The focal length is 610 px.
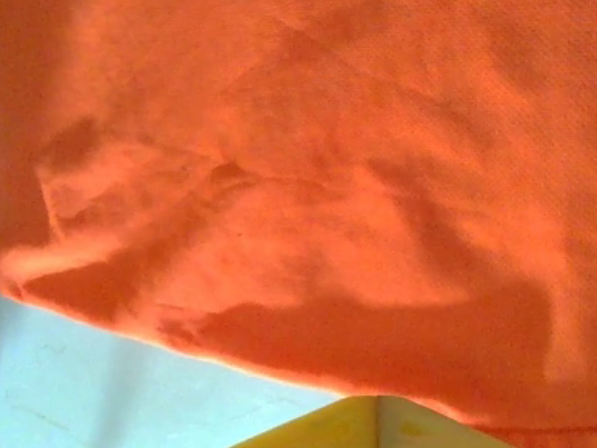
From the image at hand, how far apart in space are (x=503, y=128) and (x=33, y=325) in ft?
1.016

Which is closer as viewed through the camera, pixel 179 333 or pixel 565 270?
pixel 565 270

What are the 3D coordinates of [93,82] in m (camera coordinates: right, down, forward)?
(-0.096, -0.067, 0.296)

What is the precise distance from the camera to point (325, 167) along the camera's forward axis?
0.720 ft

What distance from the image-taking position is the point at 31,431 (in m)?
0.404

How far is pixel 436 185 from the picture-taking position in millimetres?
193

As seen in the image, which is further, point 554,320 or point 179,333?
point 179,333

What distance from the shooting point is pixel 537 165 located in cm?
17.1

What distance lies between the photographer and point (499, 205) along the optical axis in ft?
0.593

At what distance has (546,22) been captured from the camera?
0.536 feet

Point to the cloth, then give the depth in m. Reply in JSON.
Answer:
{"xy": [417, 119], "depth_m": 0.194}

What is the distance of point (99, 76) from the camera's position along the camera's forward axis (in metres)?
0.292

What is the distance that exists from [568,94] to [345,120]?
0.077 metres

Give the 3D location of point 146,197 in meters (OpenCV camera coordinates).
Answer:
(-0.068, -0.012, 0.284)

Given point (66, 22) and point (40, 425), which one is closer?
point (66, 22)

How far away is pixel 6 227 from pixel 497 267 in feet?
0.933

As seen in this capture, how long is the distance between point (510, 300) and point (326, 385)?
0.081m

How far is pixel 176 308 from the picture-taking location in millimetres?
281
